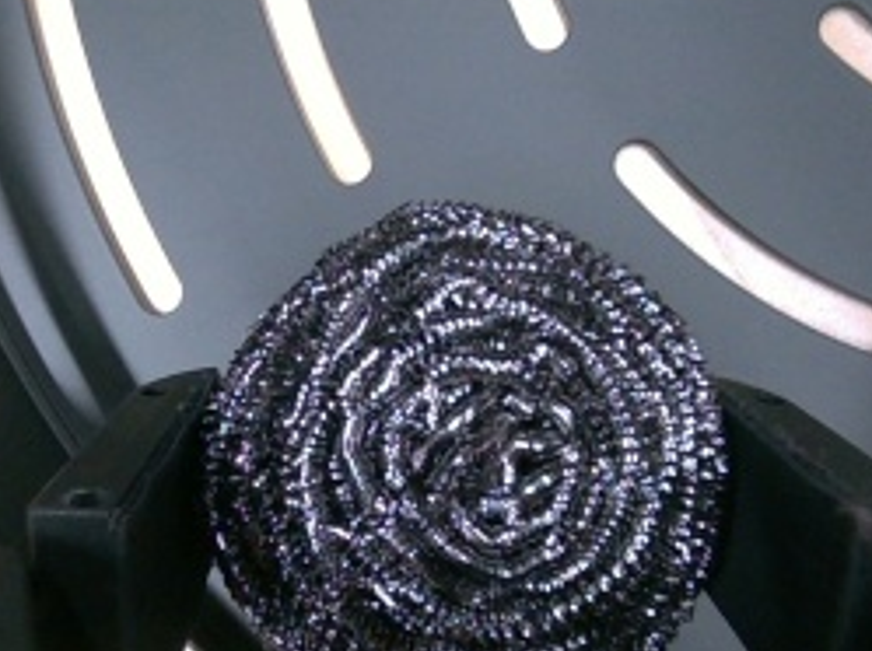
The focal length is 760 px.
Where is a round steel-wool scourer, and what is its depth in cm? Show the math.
Position in the image: (464, 481)
Endpoints: (250, 334), (681, 621)
Span in pixels = √((681 - 250)² + (621 - 334)²) = 518 px
Physical span ≈ 5.0 cm
Distance from the camera = focal length · physical span / span in pixels = 760 · 5.0 / 518 = 7.3 cm
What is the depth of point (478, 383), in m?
0.069
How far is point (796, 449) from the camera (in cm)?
7.4
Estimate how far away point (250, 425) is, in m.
0.074
